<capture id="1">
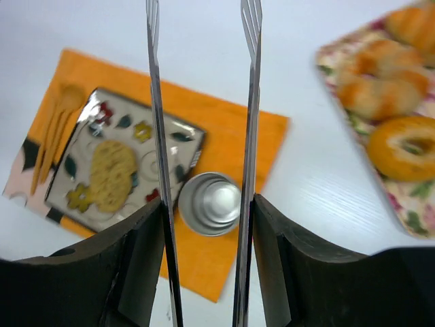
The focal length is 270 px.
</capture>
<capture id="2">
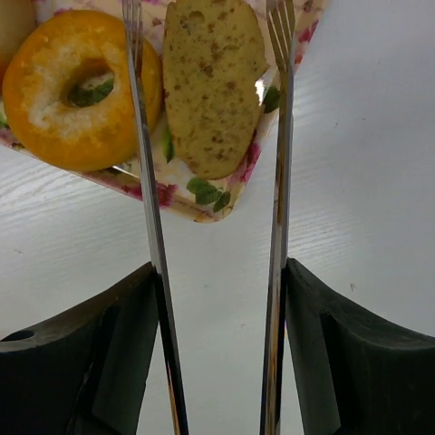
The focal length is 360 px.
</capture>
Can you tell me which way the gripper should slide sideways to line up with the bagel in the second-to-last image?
right

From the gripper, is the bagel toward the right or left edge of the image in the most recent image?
left

